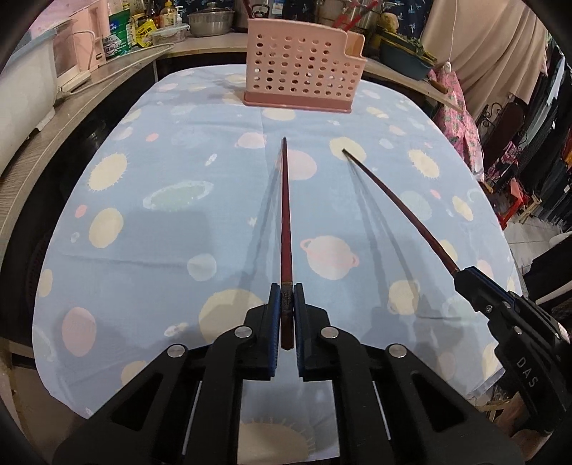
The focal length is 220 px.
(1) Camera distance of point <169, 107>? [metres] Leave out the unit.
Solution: 0.286
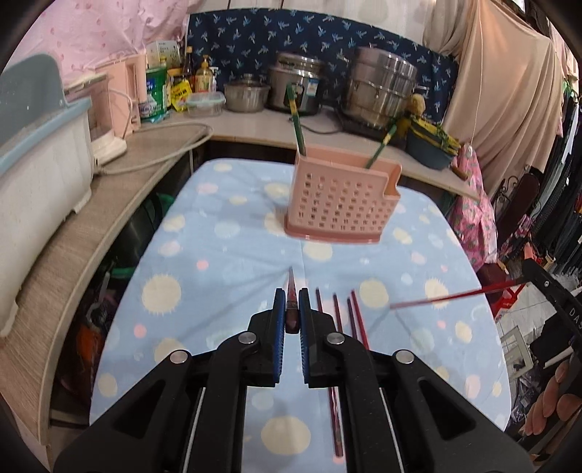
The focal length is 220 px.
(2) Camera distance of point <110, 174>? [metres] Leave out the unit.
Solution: 0.335
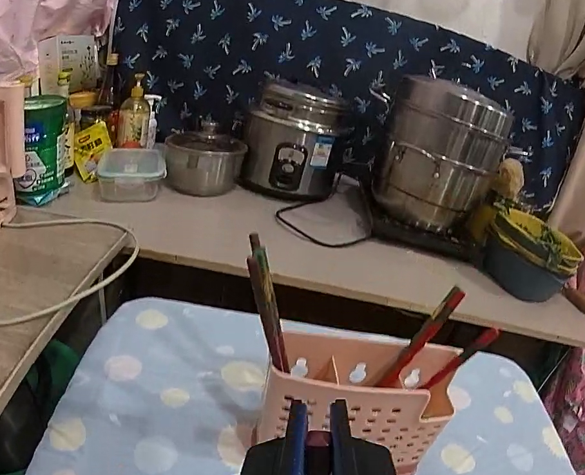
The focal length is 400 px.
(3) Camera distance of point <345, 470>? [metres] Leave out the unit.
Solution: 0.076
